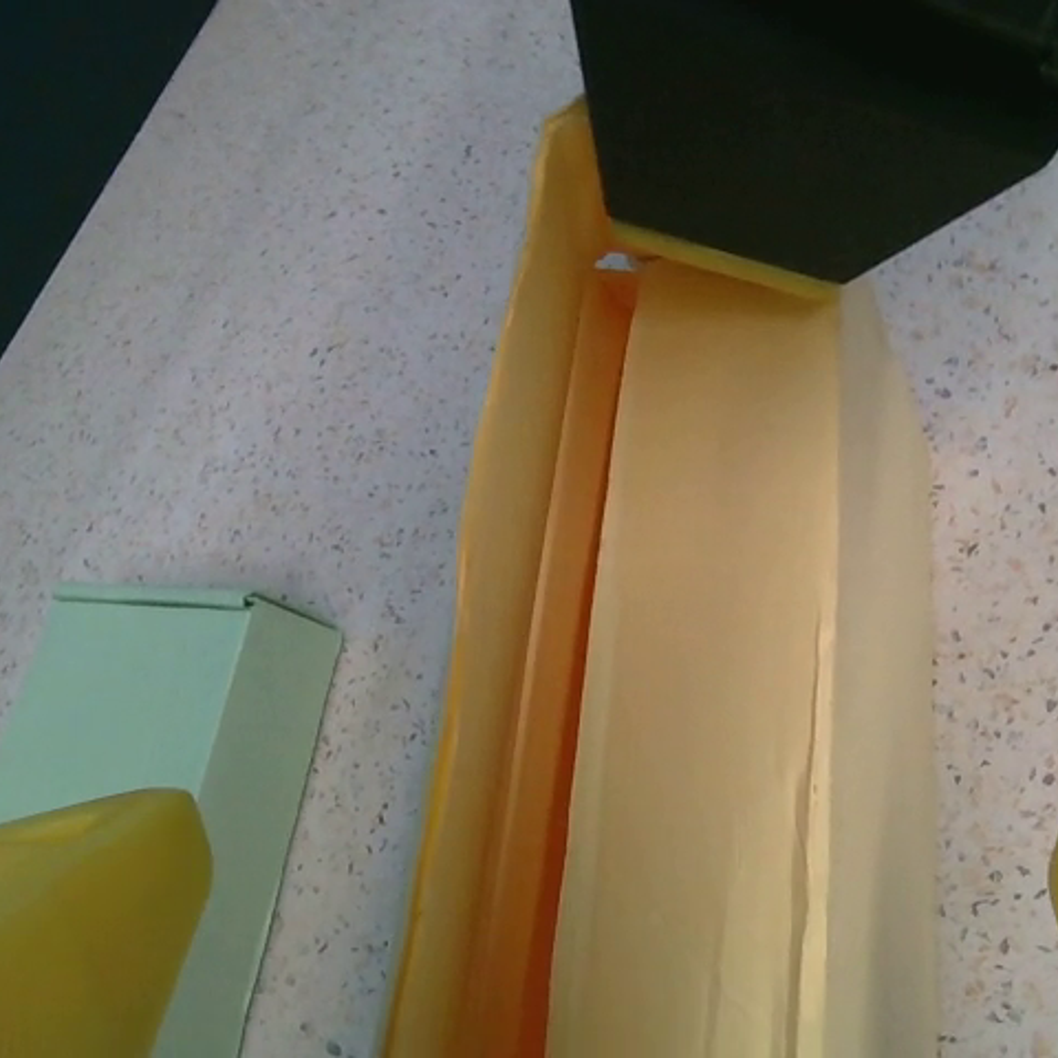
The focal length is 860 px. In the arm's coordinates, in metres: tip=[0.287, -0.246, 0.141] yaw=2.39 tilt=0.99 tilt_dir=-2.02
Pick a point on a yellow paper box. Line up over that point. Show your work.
Yellow paper box: at (675, 860)
Spot straight below the gripper: (697, 860)
Offset right in the image ≈ -0.003 m
Offset up in the image ≈ 0.000 m
Image right, in the arm's axes = (cos(yaw), sin(yaw)) = (cos(2.39), sin(2.39)) = (-0.731, 0.683)
Image up, in the arm's axes = (-sin(yaw), cos(yaw)) = (-0.683, -0.731)
Move = offset right · image right + offset up · image up = -0.003 · (-0.731, 0.683) + 0.000 · (-0.683, -0.731) = (0.002, -0.002) m
Target = tip + move = (0.287, -0.246) + (0.002, -0.002) = (0.289, -0.248) m
Length of the move = √(0.002² + (-0.002)²) = 0.003 m
Lined up to begin with (within 0.02 m)? 0.003 < 0.02, so yes
